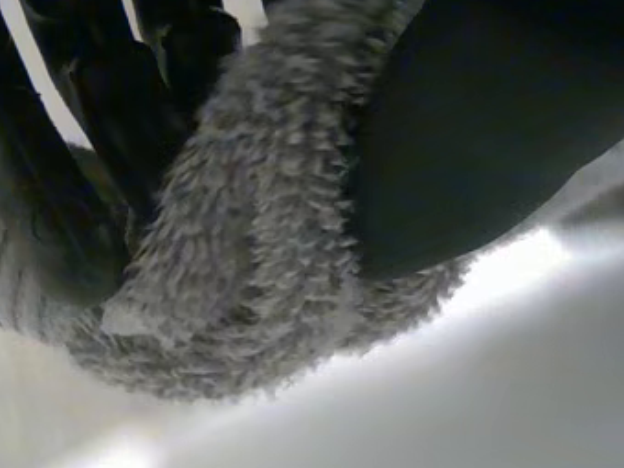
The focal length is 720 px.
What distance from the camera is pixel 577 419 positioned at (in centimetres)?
40.9

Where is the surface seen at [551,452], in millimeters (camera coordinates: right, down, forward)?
(130, 119, 389)

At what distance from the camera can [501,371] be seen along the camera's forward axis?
1.658ft

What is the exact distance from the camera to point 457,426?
45.3 cm

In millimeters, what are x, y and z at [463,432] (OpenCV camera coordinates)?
(94, 124, 444)

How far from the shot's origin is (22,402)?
21.98 inches

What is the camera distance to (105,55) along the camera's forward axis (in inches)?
4.96

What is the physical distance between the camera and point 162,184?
0.127m

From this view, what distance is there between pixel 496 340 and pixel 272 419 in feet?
0.636

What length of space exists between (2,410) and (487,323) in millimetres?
402

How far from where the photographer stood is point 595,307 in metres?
0.546

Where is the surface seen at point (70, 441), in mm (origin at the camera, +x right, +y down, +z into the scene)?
(-199, 171, 572)

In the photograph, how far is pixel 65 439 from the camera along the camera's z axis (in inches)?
22.44

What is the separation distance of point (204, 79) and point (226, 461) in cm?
45.6

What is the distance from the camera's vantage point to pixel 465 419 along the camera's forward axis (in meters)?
0.458
